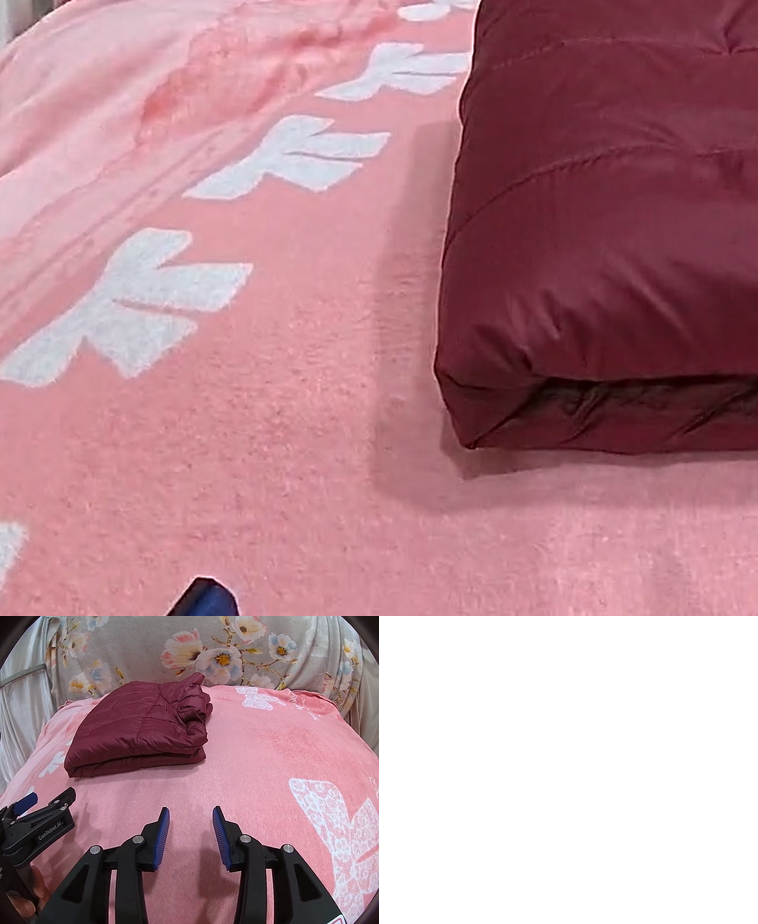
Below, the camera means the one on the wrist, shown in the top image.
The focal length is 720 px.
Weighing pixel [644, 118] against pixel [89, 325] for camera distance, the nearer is pixel [644, 118].
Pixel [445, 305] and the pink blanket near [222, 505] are 3.3 in apart.
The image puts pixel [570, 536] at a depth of 6.4 in.
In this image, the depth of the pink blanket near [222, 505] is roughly 7.6 in.
